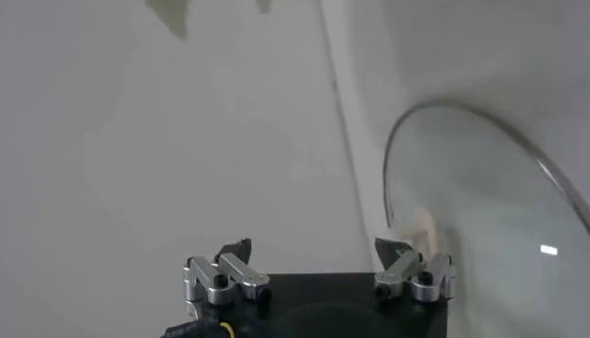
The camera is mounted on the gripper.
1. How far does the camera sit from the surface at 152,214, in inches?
approx. 20.2 in
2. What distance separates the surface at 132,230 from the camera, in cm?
approx. 51.3 cm
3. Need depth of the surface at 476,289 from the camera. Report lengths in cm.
approx. 24.6 cm
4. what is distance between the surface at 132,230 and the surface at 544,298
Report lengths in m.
approx. 0.537 m
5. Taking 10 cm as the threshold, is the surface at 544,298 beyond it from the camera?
yes
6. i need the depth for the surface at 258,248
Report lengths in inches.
approx. 21.3 in
